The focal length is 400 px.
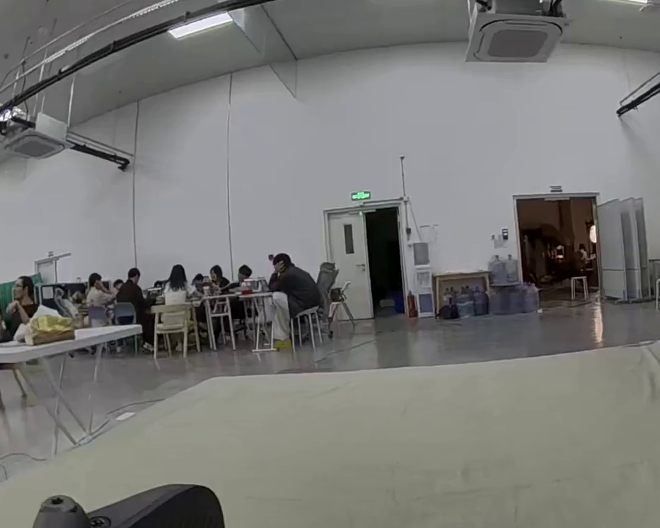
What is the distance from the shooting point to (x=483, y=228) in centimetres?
638.6

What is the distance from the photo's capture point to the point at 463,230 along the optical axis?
21.296ft

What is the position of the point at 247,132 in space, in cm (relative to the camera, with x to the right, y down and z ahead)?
(-160.9, -239.8, 725.4)

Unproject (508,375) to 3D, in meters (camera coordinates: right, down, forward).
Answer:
(0.558, 0.358, 1.155)

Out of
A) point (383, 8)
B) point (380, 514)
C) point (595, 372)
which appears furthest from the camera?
point (383, 8)

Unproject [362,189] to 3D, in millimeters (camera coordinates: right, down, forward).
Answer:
(535, -1299, 6978)

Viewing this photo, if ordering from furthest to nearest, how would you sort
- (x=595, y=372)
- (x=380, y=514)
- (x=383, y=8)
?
(x=383, y=8) → (x=595, y=372) → (x=380, y=514)

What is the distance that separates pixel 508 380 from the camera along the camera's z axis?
110.9cm

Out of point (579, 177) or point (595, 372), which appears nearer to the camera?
point (595, 372)

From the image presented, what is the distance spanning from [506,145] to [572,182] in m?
1.285

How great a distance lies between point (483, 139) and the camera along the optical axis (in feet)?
20.601

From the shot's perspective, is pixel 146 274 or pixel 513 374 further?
pixel 146 274

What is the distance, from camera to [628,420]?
65.5 cm

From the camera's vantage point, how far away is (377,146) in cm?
685.8

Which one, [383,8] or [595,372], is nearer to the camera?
[595,372]

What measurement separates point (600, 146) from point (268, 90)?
602.5 cm

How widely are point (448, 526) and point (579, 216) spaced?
7139 mm

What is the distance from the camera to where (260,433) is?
97.9cm

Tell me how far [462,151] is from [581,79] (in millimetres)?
2525

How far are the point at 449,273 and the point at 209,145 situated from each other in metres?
4.939

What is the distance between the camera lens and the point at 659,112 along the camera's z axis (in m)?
4.911

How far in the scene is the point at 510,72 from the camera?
6029 mm

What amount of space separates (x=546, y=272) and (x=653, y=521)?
707.9 centimetres
